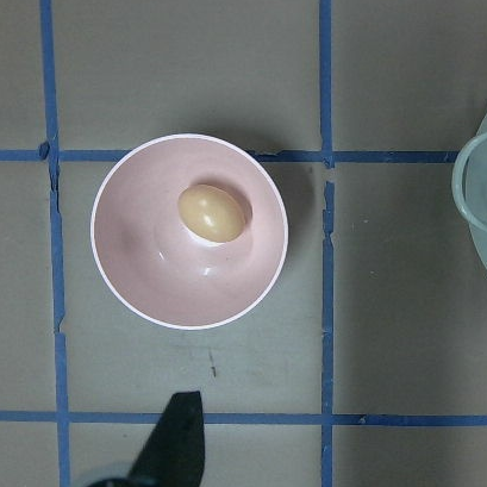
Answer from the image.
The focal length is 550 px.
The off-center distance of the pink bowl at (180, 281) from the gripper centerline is 0.137 m to the left.
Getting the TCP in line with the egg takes 0.108 m to the left and 0.021 m up.
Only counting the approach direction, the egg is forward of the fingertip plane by 0.289 m.
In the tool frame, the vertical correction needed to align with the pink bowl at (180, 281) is 0.041 m down.
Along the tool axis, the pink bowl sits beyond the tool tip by 0.304 m.
